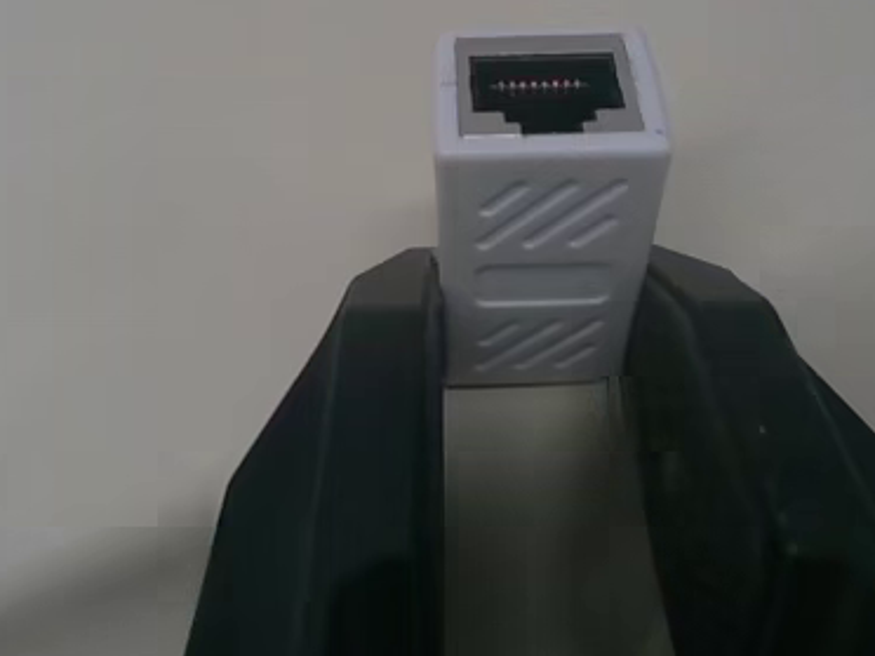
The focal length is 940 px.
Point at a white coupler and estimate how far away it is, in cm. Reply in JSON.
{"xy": [551, 201], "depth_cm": 8.0}
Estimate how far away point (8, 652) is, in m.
0.081
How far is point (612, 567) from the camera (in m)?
0.086
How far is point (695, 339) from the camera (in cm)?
7.4
